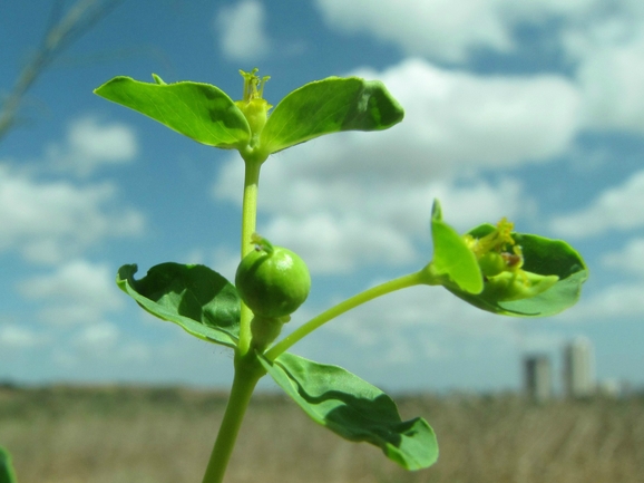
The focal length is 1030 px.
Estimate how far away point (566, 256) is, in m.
0.070
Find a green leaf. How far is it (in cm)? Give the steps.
Pixel: (354, 408)
Edges: (261, 357), (437, 457)
Span in pixels = sqrt((437 - 261)**2 + (457 - 357)**2) = 202 px
True span ~ 1.3 cm
Depth = focal length * true span / span in pixels = 1030 * 1.3 / 202 = 6.6 cm
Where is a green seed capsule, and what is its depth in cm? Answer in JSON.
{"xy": [272, 280], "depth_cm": 6.0}
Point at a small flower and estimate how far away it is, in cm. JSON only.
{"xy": [506, 266], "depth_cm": 6.4}
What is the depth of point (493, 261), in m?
0.064
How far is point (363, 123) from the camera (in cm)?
7.0
